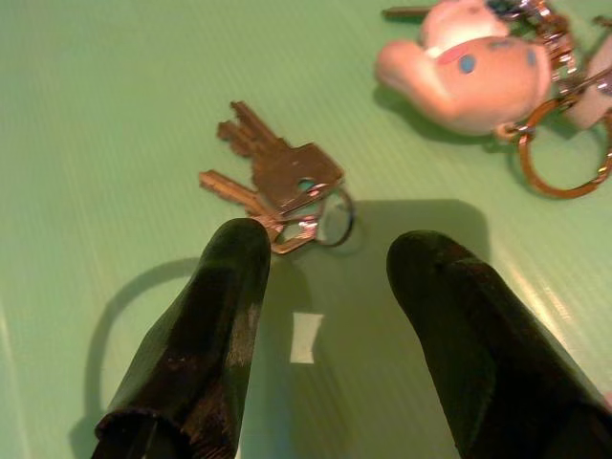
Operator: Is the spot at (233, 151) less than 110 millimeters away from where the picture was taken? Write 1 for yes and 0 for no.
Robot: 0
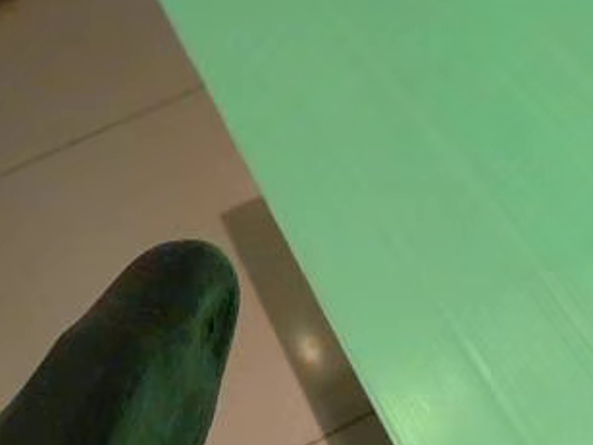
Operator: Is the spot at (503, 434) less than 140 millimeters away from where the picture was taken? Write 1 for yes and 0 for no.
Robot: 0
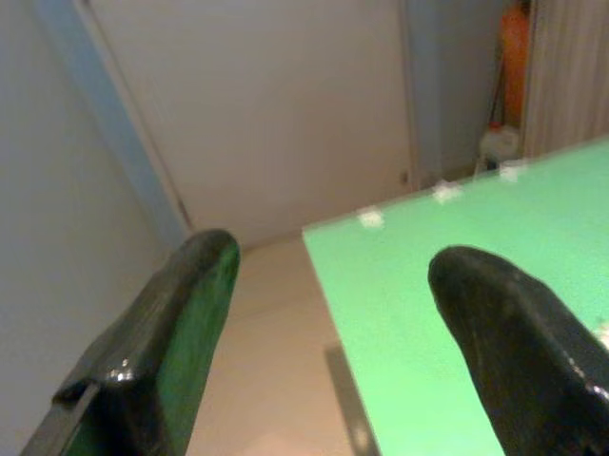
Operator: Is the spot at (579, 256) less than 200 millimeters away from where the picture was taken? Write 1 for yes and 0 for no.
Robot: 0
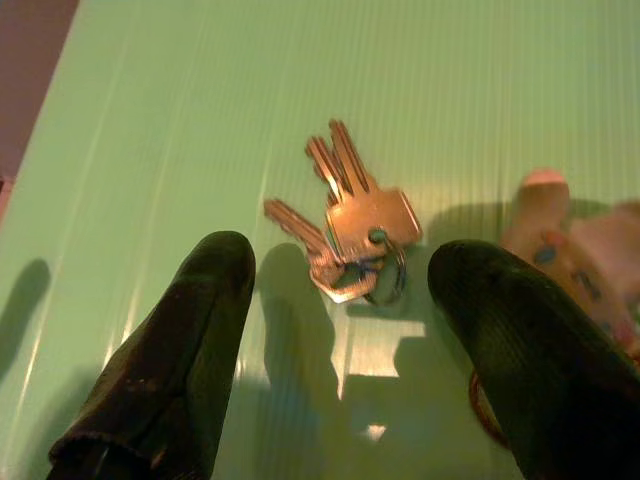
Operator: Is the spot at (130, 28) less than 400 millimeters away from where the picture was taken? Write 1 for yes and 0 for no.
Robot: 1
